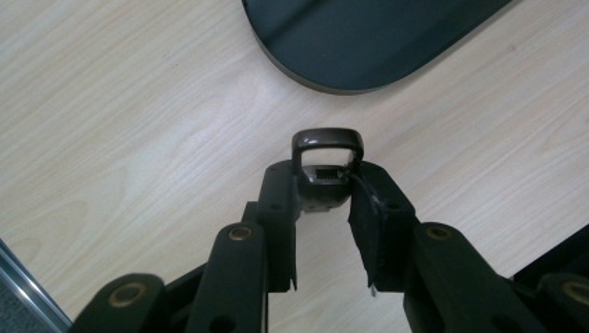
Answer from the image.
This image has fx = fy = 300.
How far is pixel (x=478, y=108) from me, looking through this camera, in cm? About 22.8 centimeters.
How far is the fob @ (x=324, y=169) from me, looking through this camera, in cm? About 10.7 centimeters.
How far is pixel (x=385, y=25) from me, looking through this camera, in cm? About 22.0 centimeters.
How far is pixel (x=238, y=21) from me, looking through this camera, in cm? About 22.2 centimeters.
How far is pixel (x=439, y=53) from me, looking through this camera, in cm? About 21.3 centimeters.
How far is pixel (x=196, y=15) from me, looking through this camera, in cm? About 22.1 centimeters.
